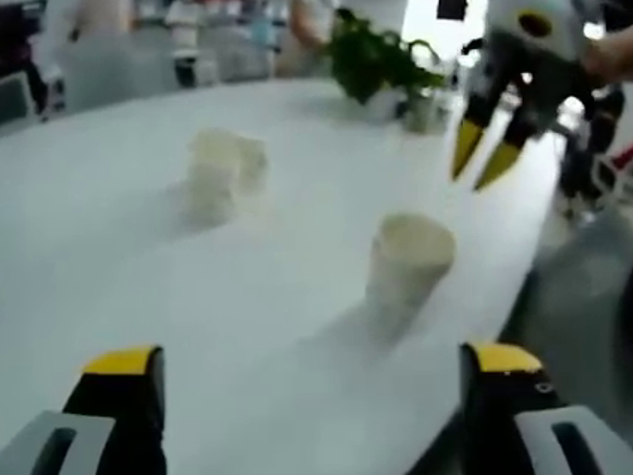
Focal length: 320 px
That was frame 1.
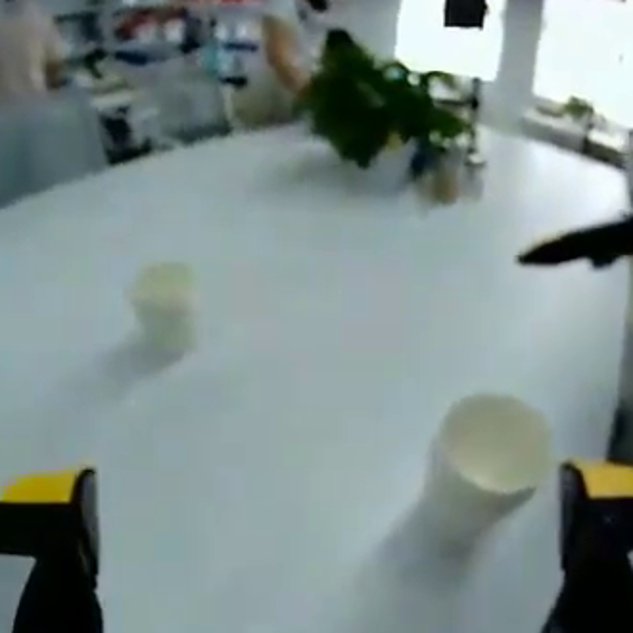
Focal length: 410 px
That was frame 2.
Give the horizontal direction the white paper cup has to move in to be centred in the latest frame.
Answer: Right
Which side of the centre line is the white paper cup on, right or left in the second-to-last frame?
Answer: Right
